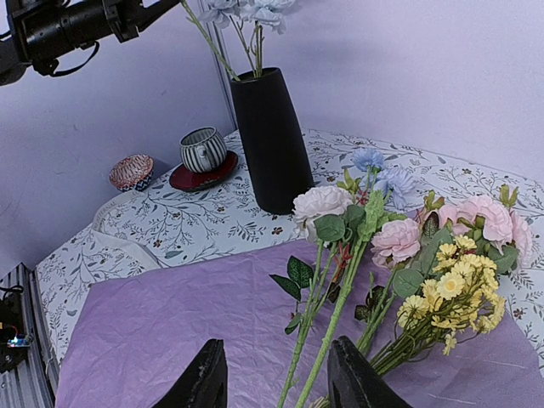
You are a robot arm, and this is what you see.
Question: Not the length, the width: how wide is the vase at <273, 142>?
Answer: 8.5 cm

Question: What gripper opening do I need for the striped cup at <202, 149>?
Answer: 9.4 cm

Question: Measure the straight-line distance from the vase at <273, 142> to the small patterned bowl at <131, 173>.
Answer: 42.0 cm

